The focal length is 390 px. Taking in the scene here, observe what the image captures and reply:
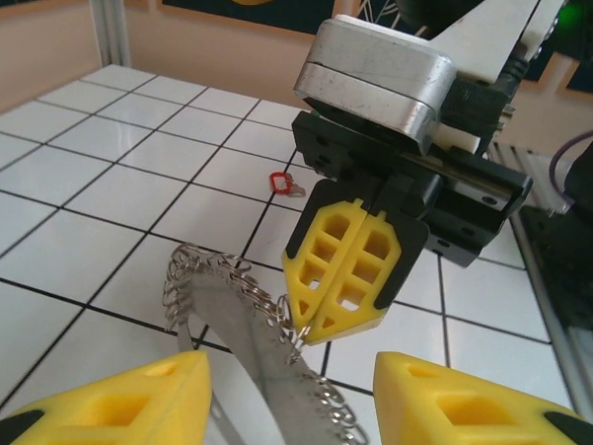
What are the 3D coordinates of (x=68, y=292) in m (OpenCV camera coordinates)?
(-0.192, 0.059, 0.322)

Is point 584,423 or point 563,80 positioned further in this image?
point 563,80

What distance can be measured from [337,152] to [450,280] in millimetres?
282

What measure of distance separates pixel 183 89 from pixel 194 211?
0.349m

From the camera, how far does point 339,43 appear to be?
0.112m

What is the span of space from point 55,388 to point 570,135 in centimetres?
80.0

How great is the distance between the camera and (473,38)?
10.6cm

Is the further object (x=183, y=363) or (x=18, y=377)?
(x=18, y=377)

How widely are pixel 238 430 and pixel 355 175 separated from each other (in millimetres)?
194

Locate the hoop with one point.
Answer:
(231, 320)

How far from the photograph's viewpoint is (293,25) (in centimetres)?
67.4

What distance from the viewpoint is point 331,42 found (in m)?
0.113

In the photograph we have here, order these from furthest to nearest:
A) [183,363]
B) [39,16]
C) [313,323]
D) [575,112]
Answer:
[575,112] → [39,16] → [313,323] → [183,363]

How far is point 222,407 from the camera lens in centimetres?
26.9

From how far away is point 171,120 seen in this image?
58.8 cm

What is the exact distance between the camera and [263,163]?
1.741 ft

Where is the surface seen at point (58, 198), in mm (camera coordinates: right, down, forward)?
(-255, -25, 410)

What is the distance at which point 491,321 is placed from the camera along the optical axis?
371mm
